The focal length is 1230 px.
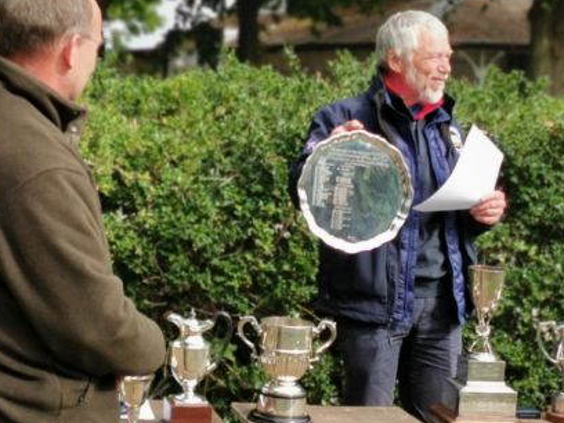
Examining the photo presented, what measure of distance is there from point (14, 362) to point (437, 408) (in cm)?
205

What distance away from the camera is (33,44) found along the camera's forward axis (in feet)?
8.44

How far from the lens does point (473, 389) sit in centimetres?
403

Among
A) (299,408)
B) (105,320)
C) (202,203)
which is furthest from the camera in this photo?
(202,203)

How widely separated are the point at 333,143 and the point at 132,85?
203 cm

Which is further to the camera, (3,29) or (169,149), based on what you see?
(169,149)

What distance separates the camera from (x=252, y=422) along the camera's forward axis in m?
3.96

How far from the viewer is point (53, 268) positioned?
8.06ft

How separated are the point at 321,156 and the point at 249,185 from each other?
102cm

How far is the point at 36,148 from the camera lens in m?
2.48

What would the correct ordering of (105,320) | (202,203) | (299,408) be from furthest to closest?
(202,203) → (299,408) → (105,320)

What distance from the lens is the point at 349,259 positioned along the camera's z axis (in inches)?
164

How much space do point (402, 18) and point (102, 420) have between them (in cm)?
200

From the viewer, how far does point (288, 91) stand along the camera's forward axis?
5.66m

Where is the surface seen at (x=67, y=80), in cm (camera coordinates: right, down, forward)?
(-46, -28, 261)

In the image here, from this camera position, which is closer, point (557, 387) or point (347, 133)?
point (347, 133)

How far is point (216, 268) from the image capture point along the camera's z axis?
504 centimetres

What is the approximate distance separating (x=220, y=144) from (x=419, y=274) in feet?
4.32

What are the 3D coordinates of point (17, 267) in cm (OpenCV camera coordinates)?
(-53, 11, 246)

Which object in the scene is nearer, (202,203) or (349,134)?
(349,134)

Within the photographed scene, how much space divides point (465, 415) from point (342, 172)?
0.88 m

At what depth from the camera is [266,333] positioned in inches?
157

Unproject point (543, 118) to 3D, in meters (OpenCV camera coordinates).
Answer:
(1.16, -0.42, 5.57)
